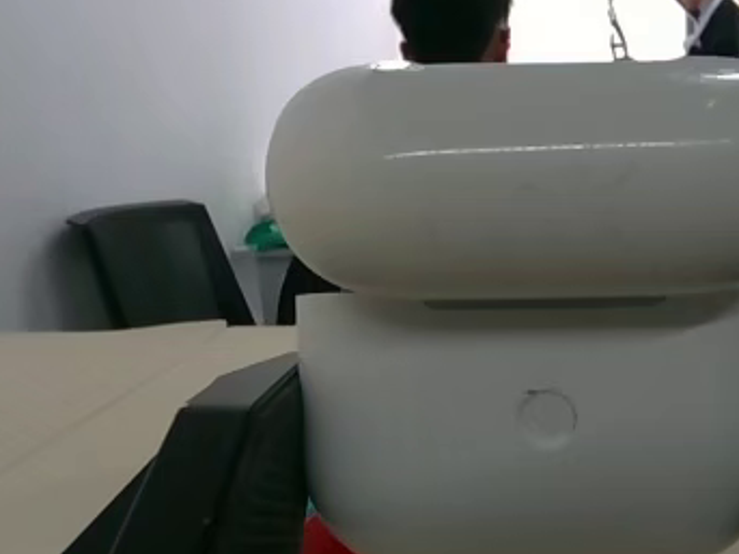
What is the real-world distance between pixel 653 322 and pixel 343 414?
32mm

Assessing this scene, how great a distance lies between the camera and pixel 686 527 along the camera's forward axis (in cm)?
7.9

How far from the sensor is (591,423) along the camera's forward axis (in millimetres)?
80

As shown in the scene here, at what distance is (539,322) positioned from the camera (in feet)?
0.271

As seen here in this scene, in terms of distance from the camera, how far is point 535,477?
3.19 inches

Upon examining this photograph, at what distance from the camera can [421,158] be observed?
7.4 cm

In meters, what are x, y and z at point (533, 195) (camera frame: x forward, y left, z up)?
(0.072, -0.014, 0.007)

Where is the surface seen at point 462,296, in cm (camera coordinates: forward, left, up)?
(8.0, -0.9, -0.2)

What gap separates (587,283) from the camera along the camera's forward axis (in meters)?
0.075

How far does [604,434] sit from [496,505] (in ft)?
0.042

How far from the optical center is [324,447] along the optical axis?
0.287 feet

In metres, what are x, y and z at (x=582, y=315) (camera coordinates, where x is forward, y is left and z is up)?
(0.082, -0.021, -0.004)

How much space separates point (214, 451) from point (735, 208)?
1.96 inches

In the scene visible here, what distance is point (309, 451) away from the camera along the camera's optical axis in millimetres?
89

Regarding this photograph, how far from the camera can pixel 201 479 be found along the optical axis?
0.232 feet

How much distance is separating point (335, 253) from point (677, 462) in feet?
0.126

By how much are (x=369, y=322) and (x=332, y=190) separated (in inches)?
0.60
